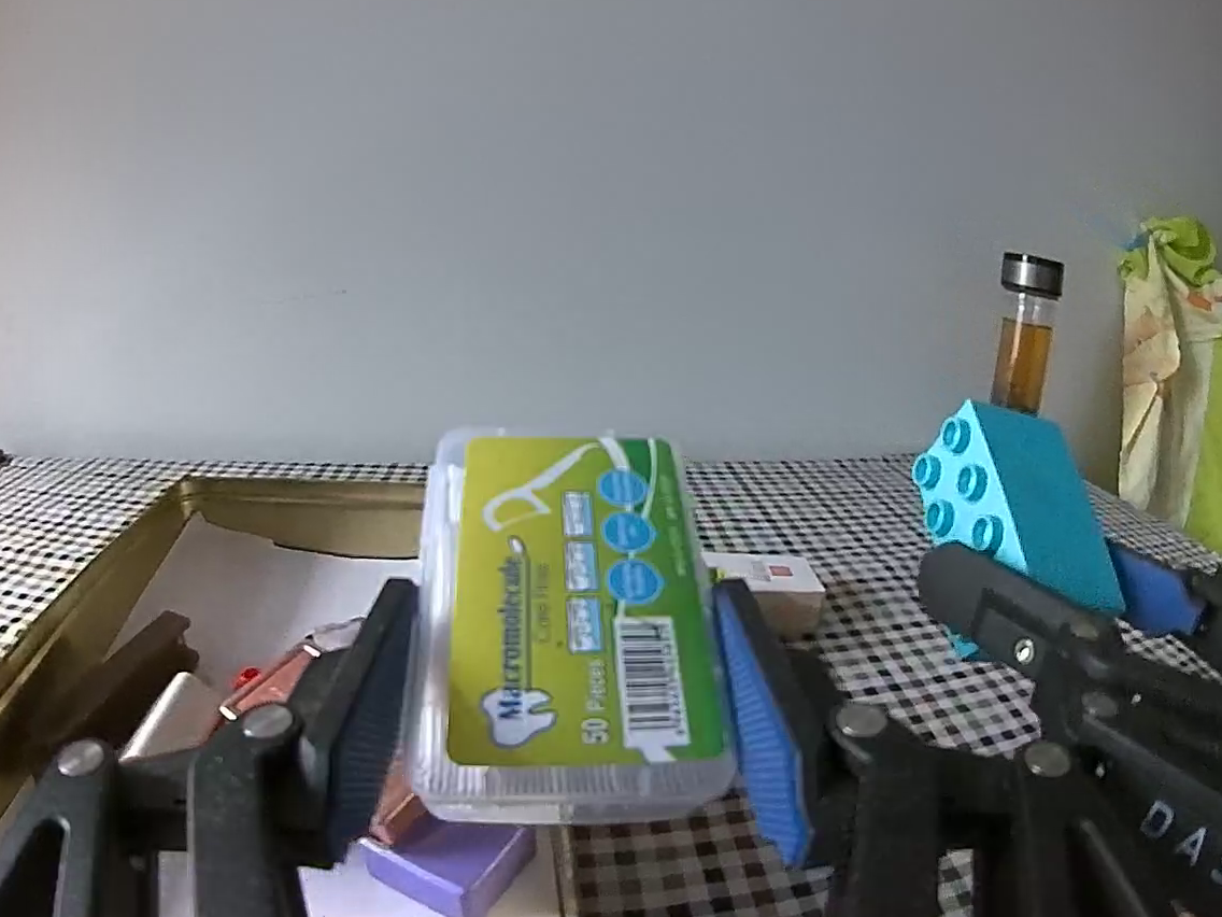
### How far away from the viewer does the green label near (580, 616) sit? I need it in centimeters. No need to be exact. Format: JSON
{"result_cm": 11}

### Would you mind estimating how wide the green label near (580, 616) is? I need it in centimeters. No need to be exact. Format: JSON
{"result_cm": 4}

